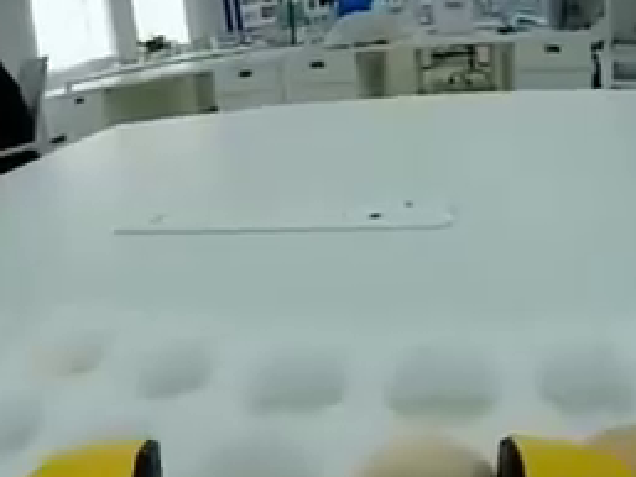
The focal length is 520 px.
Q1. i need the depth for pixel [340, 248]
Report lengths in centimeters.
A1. About 36.6 centimeters.

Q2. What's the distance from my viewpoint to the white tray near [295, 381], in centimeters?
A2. About 19.1 centimeters.

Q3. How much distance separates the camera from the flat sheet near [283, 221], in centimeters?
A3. About 42.6 centimeters.

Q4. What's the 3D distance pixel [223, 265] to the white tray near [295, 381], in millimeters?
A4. About 185 millimeters.

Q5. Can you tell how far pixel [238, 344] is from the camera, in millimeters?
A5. About 219 millimeters.

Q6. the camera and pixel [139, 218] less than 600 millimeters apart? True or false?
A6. True.

